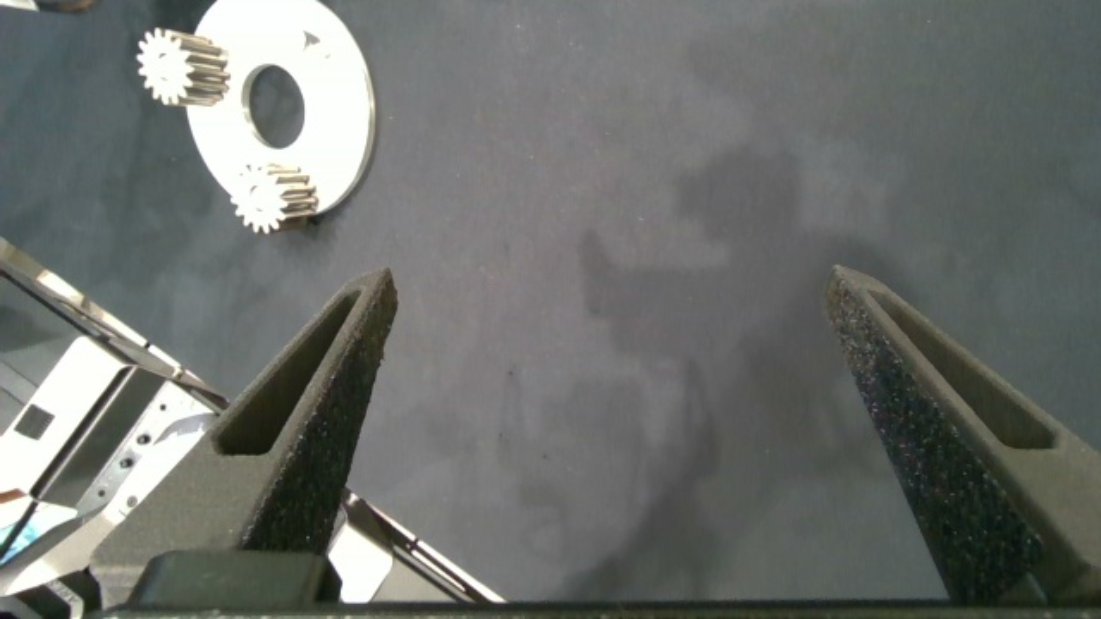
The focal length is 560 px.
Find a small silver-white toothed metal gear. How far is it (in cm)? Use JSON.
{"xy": [181, 59], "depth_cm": 32.4}
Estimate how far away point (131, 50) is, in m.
0.38
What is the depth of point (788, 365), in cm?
29.9
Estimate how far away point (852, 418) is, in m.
0.30
